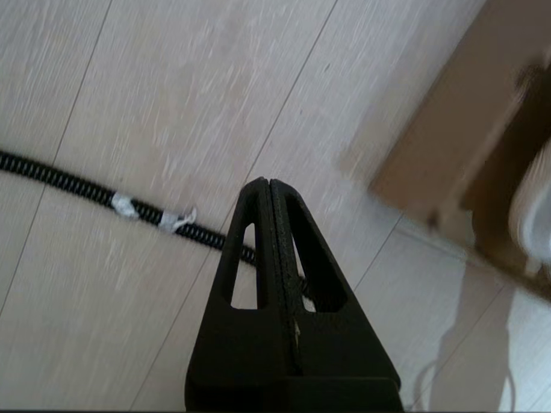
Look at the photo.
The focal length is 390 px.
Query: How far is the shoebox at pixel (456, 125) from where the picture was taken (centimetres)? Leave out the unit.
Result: 41.2
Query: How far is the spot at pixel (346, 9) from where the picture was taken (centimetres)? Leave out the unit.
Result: 41.7
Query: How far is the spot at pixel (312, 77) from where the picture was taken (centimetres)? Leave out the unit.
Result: 43.3
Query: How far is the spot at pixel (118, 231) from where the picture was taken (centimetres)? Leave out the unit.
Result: 44.7
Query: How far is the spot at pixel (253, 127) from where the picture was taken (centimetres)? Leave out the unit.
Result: 43.8
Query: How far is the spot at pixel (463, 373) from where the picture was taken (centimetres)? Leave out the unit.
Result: 60.4
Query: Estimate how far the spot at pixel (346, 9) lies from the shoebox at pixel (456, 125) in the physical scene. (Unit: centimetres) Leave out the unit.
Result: 16.6
